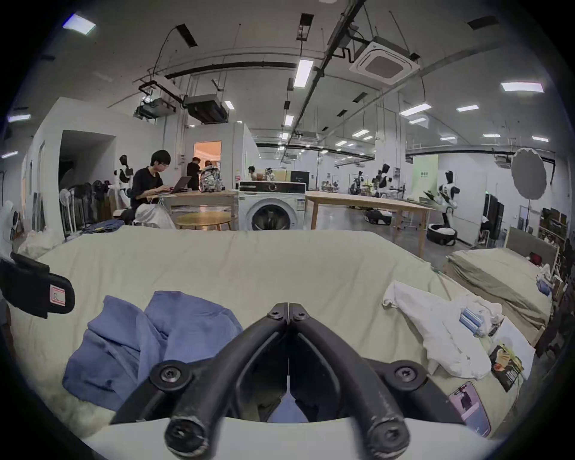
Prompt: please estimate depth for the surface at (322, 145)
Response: 7619 mm

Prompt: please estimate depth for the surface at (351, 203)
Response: 1545 mm

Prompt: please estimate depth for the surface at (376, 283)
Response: 472 mm

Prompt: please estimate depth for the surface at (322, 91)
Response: 5771 mm

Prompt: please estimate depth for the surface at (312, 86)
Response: 3541 mm

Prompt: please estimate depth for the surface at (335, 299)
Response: 406 mm

